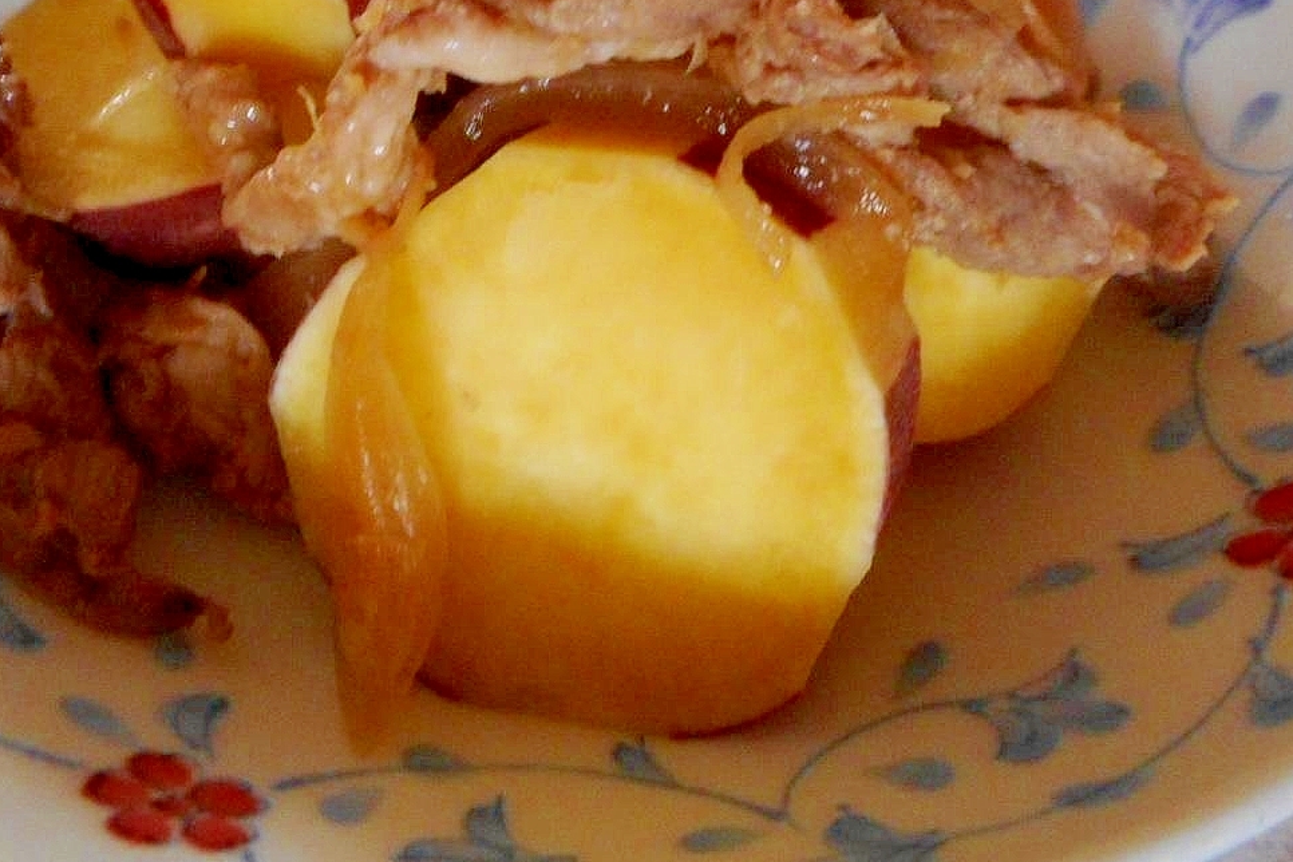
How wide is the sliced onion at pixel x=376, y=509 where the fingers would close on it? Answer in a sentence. I'd say 12 millimetres.
